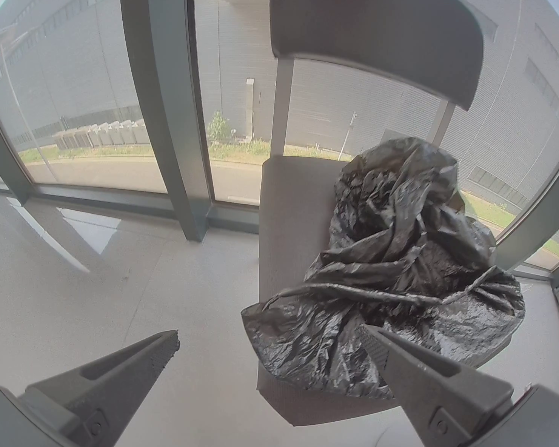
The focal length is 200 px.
### the camera and the surface at (177, 131) less than 900 millimetres apart?
Yes

### Does the surface at (126, 283) lie farther from the camera than the surface at (176, 400)?
Yes

### what depth is the surface at (416, 235) at
Roughly is fine.
151 millimetres

### Say which is more distant from the camera: the surface at (123, 341) or the surface at (91, 161).
The surface at (91, 161)

### I want to know how far the surface at (260, 122) is from the camera. Roughly is fine.
528 millimetres

